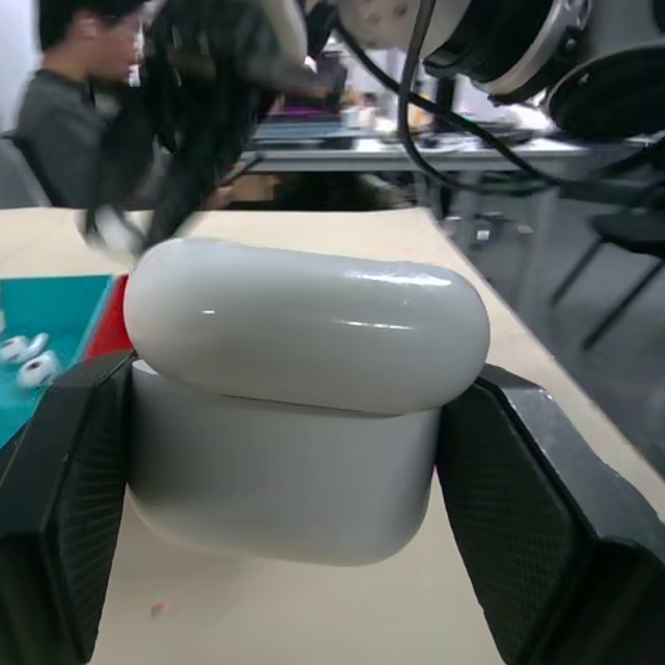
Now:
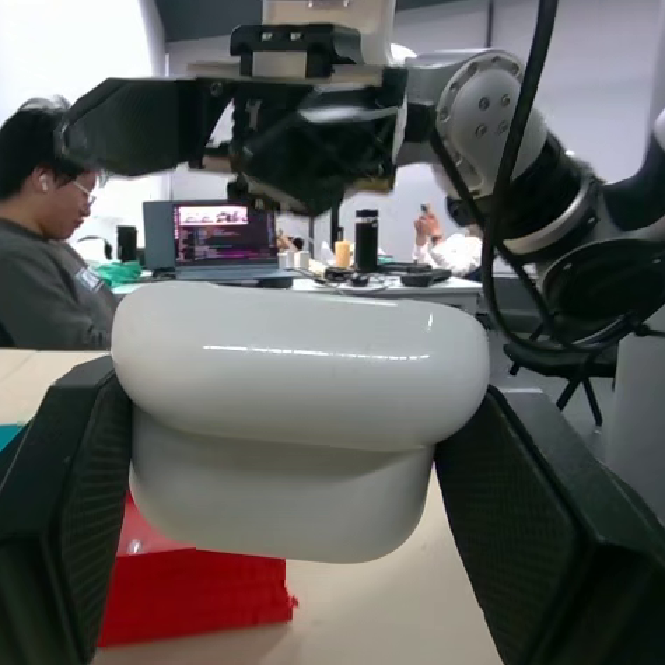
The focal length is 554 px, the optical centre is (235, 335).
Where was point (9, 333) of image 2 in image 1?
[57, 190]
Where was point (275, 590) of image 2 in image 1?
hidden
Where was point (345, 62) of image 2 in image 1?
out of view
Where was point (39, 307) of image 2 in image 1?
[85, 165]
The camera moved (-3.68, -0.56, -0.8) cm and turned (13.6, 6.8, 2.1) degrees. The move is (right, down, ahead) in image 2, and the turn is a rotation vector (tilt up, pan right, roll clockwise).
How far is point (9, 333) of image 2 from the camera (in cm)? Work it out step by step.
In image 1: (57, 190)
Lens distortion: small
Corrected for the turn = (57, 190) rotated by (-13.6, -6.8, -2.1) degrees = (-15, 329)
Shift in x = -15 - 9 = -24 px
Pixels from centre = -15 - 235 = -250 px
Depth = (focal length · move right - pixels from centre · move ahead) / shift = (554 · (-3.68) - (-250) · (-0.8)) / (-24) = (-2038.72 - 200) / (-24) = -2238.72 / (-24) = 93.3 cm
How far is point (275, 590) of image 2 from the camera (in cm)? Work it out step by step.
In image 1: hidden, so can't triangulate
Estimated depth ≈ 22.0 cm
